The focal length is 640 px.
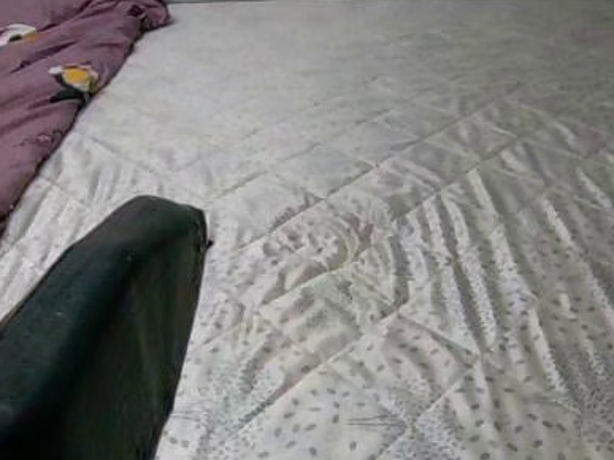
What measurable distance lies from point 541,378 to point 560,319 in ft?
0.24

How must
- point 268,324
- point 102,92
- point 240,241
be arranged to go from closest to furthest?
point 268,324 < point 240,241 < point 102,92

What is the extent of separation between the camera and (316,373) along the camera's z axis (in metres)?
0.56

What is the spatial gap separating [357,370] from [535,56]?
0.75 meters

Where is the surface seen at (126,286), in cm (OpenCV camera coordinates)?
(-2.0, 0.6, 7.5)

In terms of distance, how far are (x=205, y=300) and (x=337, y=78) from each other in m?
0.53

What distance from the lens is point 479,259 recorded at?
2.144 ft

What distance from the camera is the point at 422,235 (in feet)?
2.27

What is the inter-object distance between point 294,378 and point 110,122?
0.56m

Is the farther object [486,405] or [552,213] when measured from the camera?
[552,213]

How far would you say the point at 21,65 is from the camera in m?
1.06

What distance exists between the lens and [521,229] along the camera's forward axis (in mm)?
687

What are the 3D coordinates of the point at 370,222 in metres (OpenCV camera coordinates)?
(0.071, -0.008, 0.717)

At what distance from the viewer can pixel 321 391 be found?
1.769ft

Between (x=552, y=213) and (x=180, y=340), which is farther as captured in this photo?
(x=552, y=213)

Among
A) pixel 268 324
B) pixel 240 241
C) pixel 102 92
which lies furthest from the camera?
pixel 102 92

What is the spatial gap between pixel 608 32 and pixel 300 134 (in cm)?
66.9

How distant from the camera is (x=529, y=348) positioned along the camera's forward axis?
55.4cm

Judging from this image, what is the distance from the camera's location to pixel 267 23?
126.7 cm

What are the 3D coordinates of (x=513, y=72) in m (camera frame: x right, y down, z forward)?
(0.338, -0.258, 1.019)

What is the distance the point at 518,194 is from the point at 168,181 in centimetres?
42.2

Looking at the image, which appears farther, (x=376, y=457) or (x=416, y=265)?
(x=416, y=265)

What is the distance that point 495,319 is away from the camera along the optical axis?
0.58 meters
